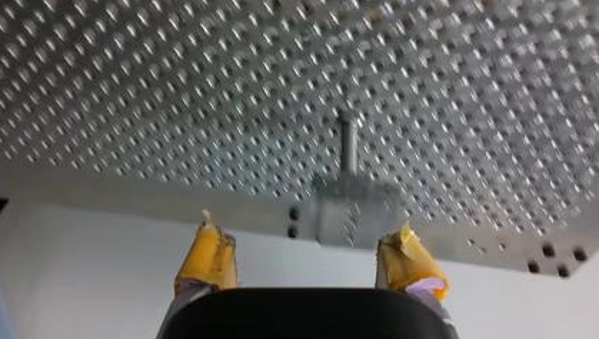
closer: the point at (352, 153) or the metal block @ (350, 205): The metal block @ (350, 205).
the point at (355, 216) range from camera: 217 millimetres.
viewer distance to the point at (123, 243): 822 millimetres.
the point at (533, 15) vs the point at (538, 139) farther: The point at (538, 139).
depth at the point at (186, 163): 375 millimetres.
the point at (512, 289) depth from viewpoint: 595 millimetres.
